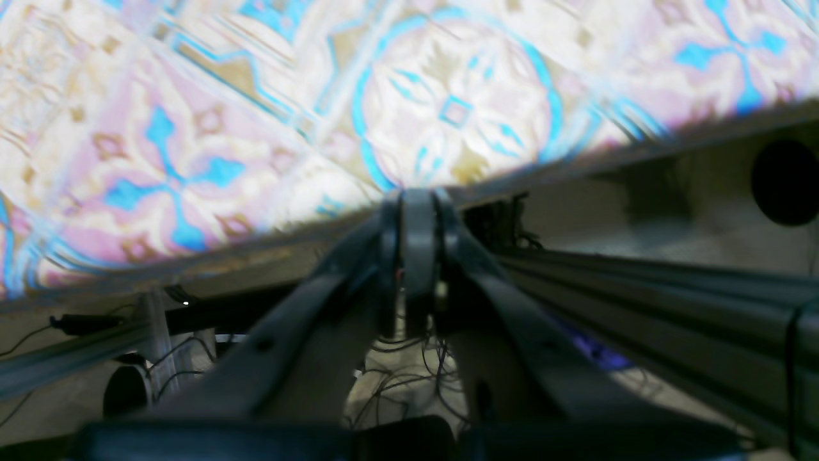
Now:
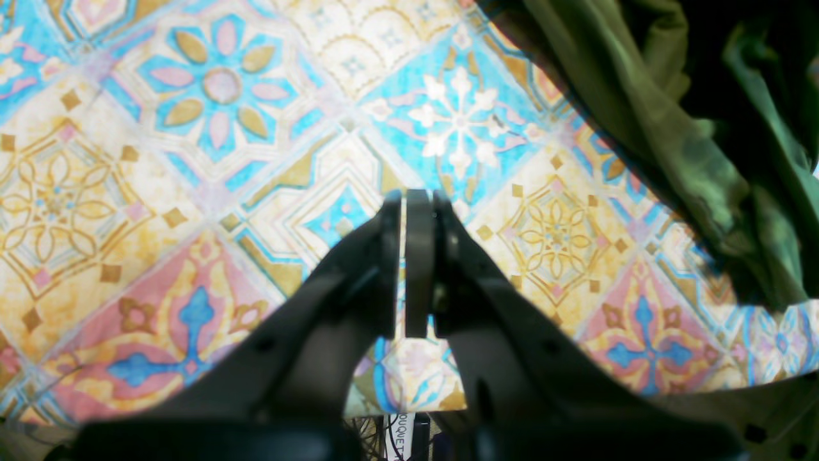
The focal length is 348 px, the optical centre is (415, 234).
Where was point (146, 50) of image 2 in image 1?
out of view
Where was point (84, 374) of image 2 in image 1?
[86, 211]
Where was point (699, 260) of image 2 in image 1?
out of view
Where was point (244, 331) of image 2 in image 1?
[212, 138]
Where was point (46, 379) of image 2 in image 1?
[54, 227]
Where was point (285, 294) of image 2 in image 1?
[242, 92]
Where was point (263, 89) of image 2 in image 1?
out of view
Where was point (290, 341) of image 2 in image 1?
on the gripper
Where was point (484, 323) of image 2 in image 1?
on the gripper
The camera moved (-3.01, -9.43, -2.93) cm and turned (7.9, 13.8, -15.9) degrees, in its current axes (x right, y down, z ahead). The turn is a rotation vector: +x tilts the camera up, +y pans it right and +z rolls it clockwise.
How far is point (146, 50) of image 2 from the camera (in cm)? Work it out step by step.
Same point in image 1: out of view, so can't triangulate
Depth ≈ 16.3 cm
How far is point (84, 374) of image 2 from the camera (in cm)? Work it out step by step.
Same point in image 1: (86, 211)
Lens distortion: small
Without the rotation = (86, 211) rotated by (-7.9, -13.8, 15.9) degrees = (-91, 129)
Shift in y = 129 - 374 = -245 px
Pixels from centre = 129 - 234 = -105 px
Depth = (focal length * move down - pixels from centre * move ahead) / shift = (348 * (-9.43) - (-105) * (-2.93)) / (-245) = (-3281.64 - 307.65) / (-245) = -3589.29 / (-245) = 14.7 cm
